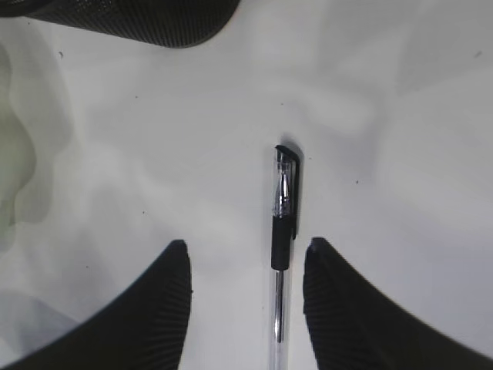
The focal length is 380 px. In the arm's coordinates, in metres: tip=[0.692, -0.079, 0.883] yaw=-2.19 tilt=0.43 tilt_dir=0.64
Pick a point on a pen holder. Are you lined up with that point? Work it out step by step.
Pen holder: at (172, 23)
Spot straight below the gripper: (308, 172)
Error right in the picture ≈ -0.058 m
Error up in the picture ≈ 0.073 m
Picture right, in the arm's axes = (cos(yaw), sin(yaw)) = (cos(-2.19), sin(-2.19)) = (-0.580, -0.814)
Picture up, in the arm's axes = (-sin(yaw), cos(yaw)) = (0.814, -0.580)
Move = error right · picture right + error up · picture up = -0.058 · (-0.580, -0.814) + 0.073 · (0.814, -0.580) = (0.093, 0.005) m
Target = tip + move = (0.692, -0.079) + (0.093, 0.005) = (0.785, -0.074) m
Distance to move = √(0.093² + 0.005²) = 0.093 m
Lined up (within 0.02 m)? 0.093 ≥ 0.02, so no
